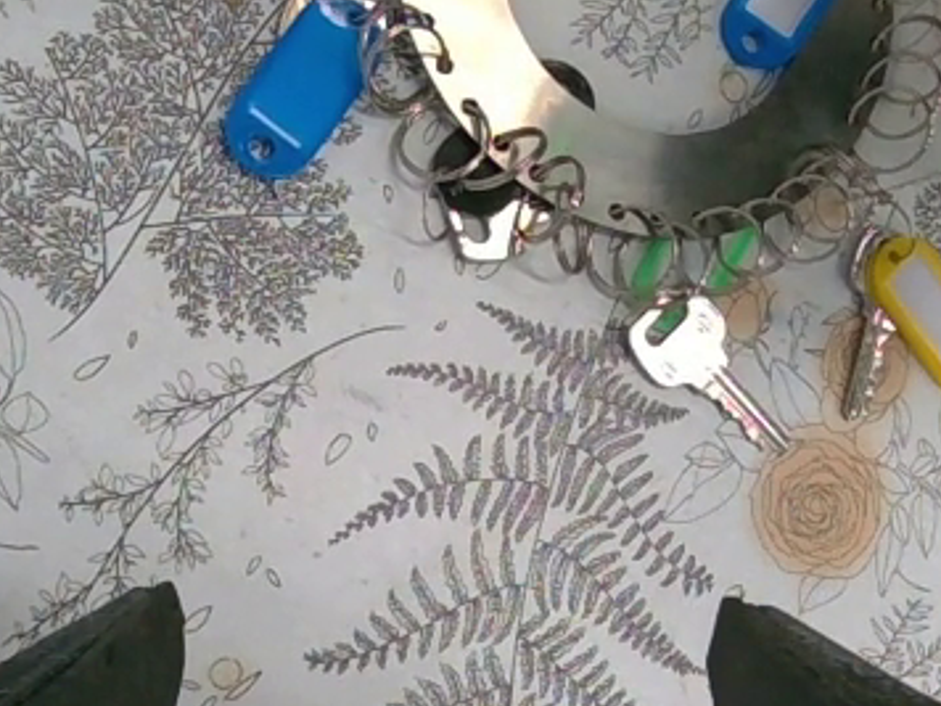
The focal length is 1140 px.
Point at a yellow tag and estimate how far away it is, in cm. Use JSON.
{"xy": [915, 289], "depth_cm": 30.7}
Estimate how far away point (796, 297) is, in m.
0.303
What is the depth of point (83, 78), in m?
0.261
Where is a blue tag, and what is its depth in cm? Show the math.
Location: (300, 93)
Opposite edges: (246, 168), (361, 6)
Apparent size = √((361 − 246)² + (168 − 6)²) = 199 px
True size ≈ 4.9 cm
Depth = focal length × true size / apparent size = 1140 × 4.9 / 199 = 28.1 cm
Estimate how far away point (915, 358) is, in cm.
31.1
